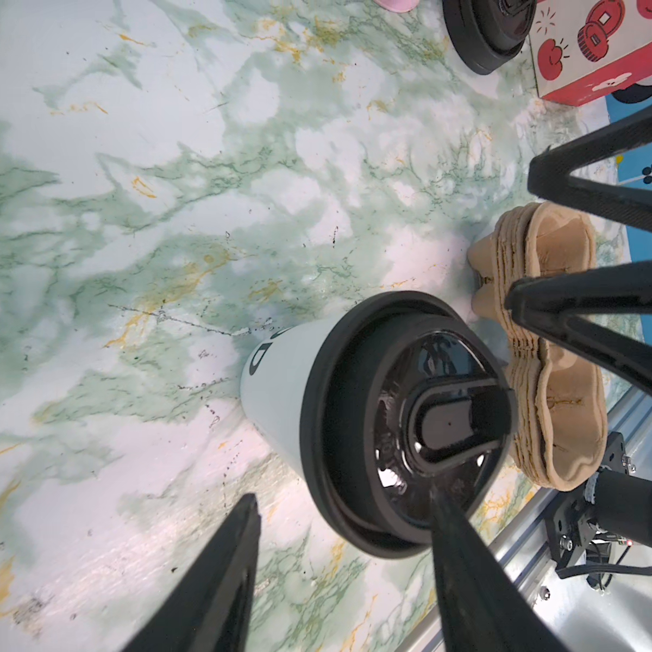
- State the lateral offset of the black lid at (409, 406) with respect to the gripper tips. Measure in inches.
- 0.9 inches right
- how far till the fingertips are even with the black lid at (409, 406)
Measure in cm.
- about 3.0 centimeters
